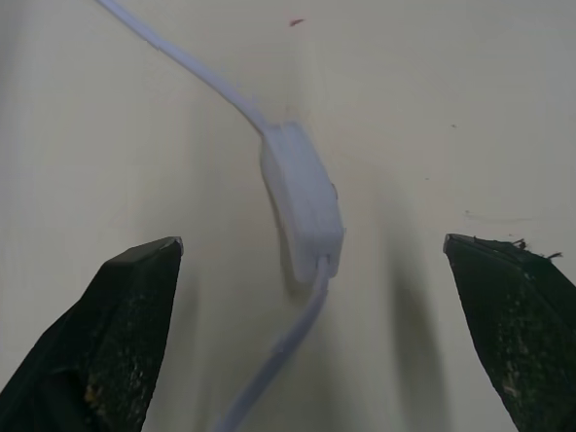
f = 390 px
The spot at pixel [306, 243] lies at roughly 0.138 meters from the camera.
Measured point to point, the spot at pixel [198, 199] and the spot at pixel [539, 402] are 0.126 meters apart.
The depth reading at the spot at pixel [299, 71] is 0.173 meters.
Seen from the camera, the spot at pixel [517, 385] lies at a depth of 0.074 meters.
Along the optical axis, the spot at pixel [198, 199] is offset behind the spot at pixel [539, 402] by 0.088 meters.
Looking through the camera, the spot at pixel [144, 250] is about 0.087 meters away.
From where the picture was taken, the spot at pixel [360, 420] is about 0.124 meters away.
